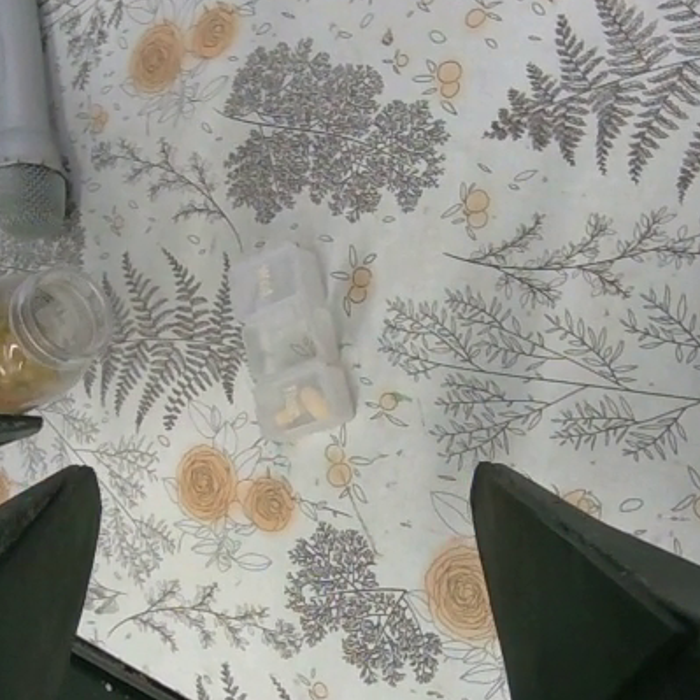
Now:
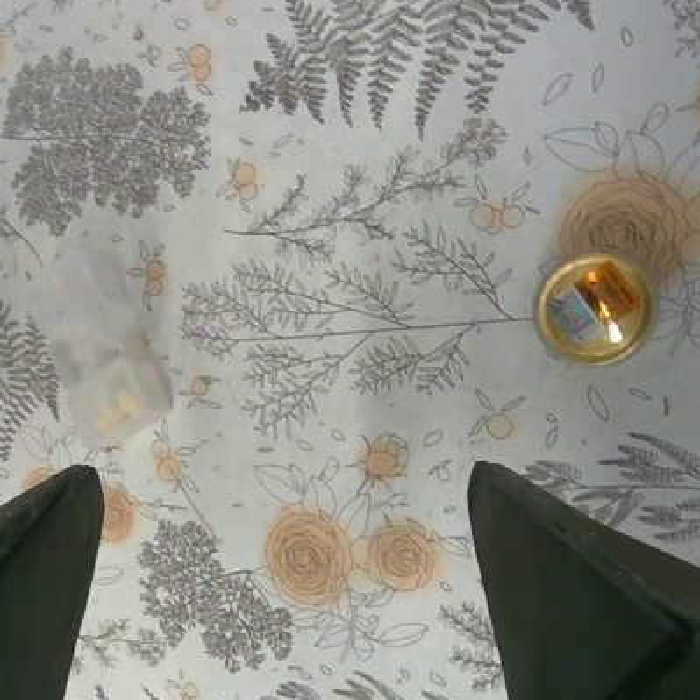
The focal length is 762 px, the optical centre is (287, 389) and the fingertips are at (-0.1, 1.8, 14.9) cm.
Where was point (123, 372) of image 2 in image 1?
[315, 374]
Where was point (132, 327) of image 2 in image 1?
[329, 330]
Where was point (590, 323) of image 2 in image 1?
out of view
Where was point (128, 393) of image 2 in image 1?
[315, 395]
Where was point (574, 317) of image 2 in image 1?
out of view
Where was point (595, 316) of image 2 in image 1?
out of view
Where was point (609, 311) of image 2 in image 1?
out of view
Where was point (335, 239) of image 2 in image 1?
[564, 285]
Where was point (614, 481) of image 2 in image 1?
out of view
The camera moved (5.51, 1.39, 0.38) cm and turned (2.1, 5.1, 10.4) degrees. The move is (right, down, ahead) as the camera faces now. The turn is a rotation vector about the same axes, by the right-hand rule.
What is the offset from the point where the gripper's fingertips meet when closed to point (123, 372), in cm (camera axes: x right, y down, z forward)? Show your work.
In image 1: (315, 374)
Lens distortion: small
Without the rotation = (315, 374) rotated by (-2.1, -5.1, -10.4) degrees = (247, 403)
Shift in x = 247 - 123 = 124 px
Pixels from centre = 247 - 287 = -40 px
Depth = (focal length * move right - pixels from centre * move ahead) / shift = (762 * 5.51 - (-40) * 0.38) / 124 = (4198.62 - (-15.2)) / 124 = 4213.82 / 124 = 34.0 cm
Right of the camera = (x - centre x) * depth / focal length = (123 - 287) * 34.0 / 762 = -7.3 cm
Down from the camera = (y - centre y) * depth / focal length = (372 - 389) * 34.0 / 762 = -0.8 cm
Offset = (right, down, depth) - fingertips = (-7.3, -0.8, 34.0) - (-0.1, 1.8, 14.9) = (-7.2, -2.6, 19.1) cm
Between the fingers? no
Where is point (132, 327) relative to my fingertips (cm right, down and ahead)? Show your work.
In image 1: (329, 330)
Lens distortion: small
Without the rotation = (329, 330) rotated by (-2.1, -5.1, -10.4) degrees = (253, 357)
Shift in x = 253 - 132 = 121 px
Pixels from centre = 253 - 287 = -34 px
Depth = (focal length * move right - pixels from centre * move ahead) / shift = (762 * 5.51 - (-34) * 0.38) / 121 = (4198.62 - (-12.92)) / 121 = 4211.54 / 121 = 34.8 cm
Right of the camera = (x - centre x) * depth / focal length = (132 - 287) * 34.8 / 762 = -7.1 cm
Down from the camera = (y - centre y) * depth / focal length = (327 - 389) * 34.8 / 762 = -2.8 cm
Offset = (right, down, depth) - fingertips = (-7.1, -2.8, 34.8) - (-0.1, 1.8, 14.9) = (-7.0, -4.6, 19.9) cm
Between the fingers? no
